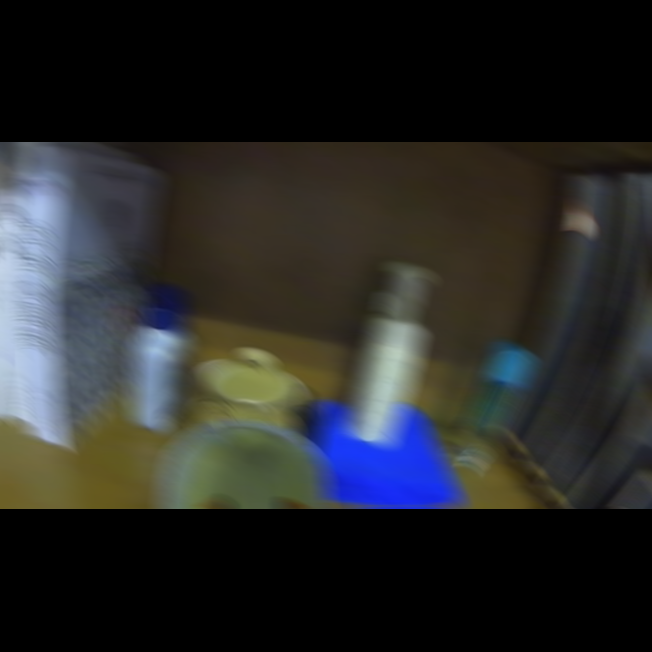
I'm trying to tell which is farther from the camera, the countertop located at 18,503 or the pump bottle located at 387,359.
Farther: the pump bottle
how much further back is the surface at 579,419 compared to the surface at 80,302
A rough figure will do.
Something like 2 inches.
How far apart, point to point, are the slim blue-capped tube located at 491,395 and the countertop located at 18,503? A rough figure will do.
It comes to 16 inches.
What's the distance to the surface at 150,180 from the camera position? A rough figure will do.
I'd estimate 12 inches.
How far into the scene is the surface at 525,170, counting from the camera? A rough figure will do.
Depth: 14 inches.
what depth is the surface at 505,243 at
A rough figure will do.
Around 15 inches.
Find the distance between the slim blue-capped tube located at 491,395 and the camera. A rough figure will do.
The camera is 13 inches from the slim blue-capped tube located at 491,395.
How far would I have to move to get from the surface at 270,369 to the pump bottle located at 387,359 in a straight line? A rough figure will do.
Around 4 inches, point to point.
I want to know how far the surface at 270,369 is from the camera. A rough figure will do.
About 13 inches.
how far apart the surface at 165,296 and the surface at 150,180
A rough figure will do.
Around 5 inches, point to point.
